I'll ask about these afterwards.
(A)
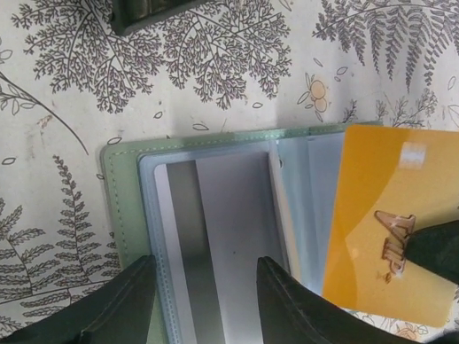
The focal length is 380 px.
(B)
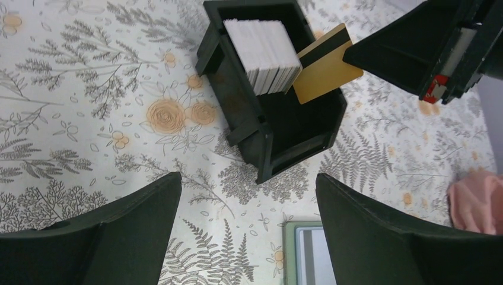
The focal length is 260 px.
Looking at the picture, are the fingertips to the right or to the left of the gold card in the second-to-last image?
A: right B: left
B
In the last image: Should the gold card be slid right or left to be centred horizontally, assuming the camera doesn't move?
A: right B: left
B
